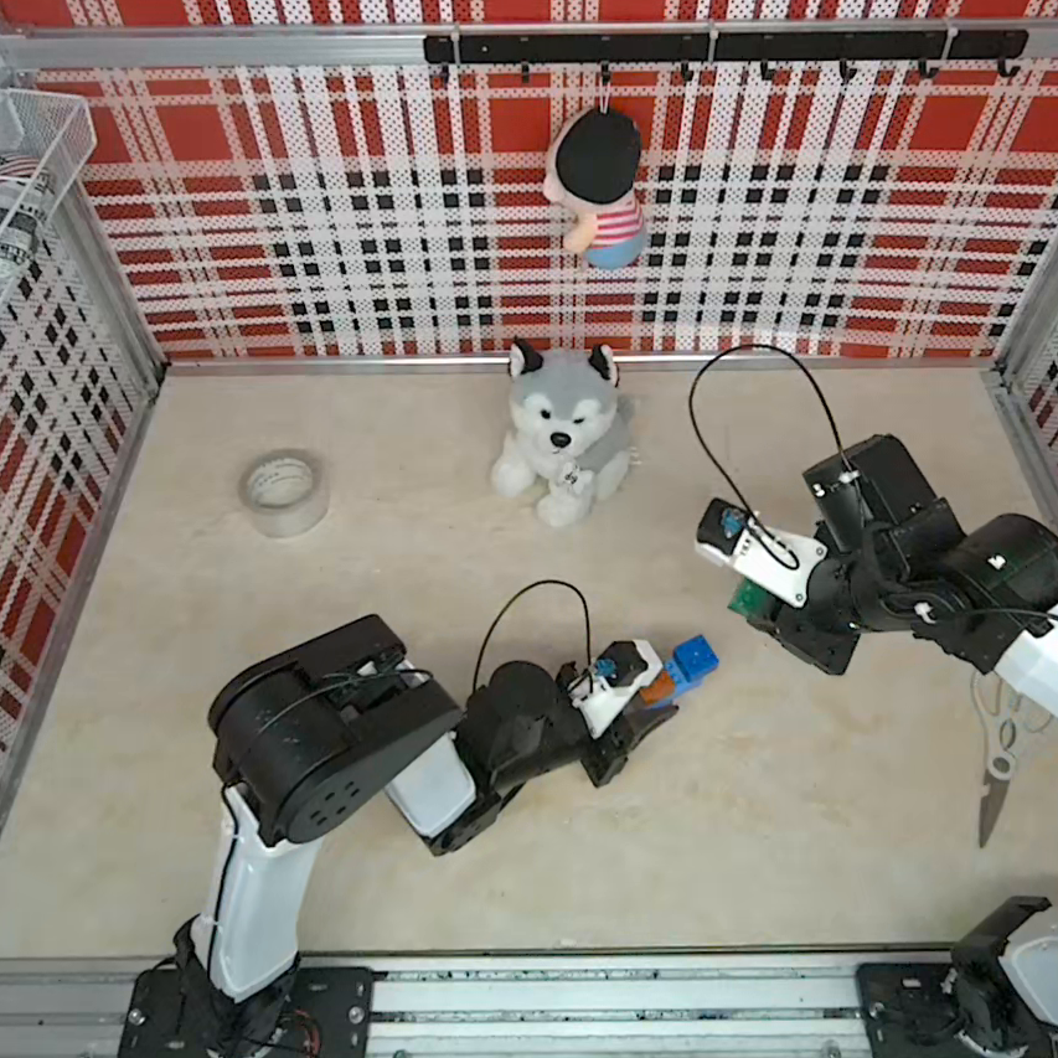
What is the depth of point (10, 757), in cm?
94.5
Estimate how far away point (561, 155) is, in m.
0.94
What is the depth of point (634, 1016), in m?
0.76
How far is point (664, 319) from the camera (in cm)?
126.8
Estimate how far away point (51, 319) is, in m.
1.05
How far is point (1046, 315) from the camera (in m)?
1.18
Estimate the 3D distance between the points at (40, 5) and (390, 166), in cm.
37.1
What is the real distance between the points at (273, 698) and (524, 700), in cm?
25.7
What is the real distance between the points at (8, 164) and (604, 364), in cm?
59.4
